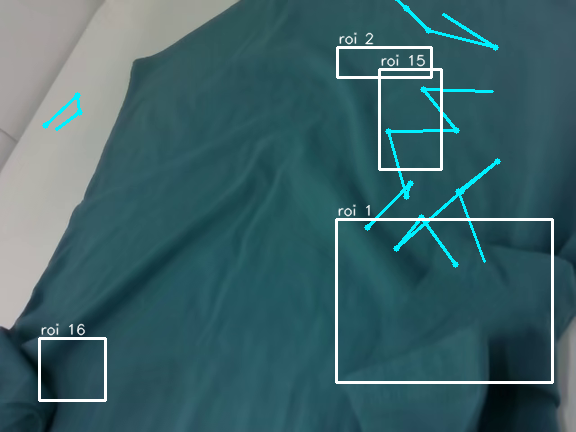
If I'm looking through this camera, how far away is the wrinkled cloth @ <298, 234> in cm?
roughly 35.6 centimetres
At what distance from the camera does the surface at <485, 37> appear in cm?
roughly 35.5 centimetres
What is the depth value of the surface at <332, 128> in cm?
roughly 40.0 centimetres
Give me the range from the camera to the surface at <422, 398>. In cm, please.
roughly 23.9 centimetres
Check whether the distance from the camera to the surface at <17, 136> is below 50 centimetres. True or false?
false
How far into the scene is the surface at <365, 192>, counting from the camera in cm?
roughly 33.8 centimetres
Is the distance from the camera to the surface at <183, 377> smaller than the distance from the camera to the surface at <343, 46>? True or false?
true
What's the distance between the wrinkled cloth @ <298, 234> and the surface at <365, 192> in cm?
roughly 5.3 centimetres
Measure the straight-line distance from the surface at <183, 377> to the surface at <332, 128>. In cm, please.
roughly 20.1 centimetres
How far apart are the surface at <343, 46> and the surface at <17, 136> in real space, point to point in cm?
roughly 70.2 centimetres
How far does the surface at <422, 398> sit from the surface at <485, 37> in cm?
roughly 23.7 centimetres
